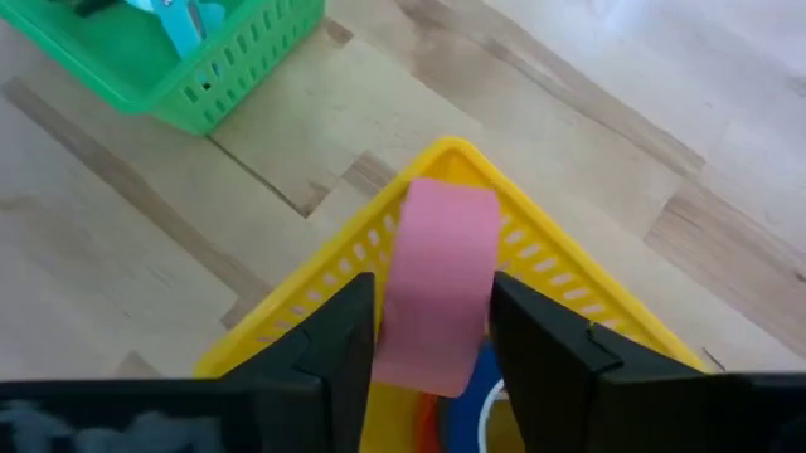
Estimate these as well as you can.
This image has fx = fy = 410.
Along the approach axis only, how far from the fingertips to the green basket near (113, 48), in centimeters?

12.1 cm ahead.

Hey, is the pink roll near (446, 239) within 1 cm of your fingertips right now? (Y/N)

N

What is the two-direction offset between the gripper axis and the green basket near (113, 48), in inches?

You'd move 6.0 in left and 2.6 in up.

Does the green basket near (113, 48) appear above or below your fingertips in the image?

The green basket near (113, 48) appears above the fingertips in the image.

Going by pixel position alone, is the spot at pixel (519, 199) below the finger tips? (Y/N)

N.

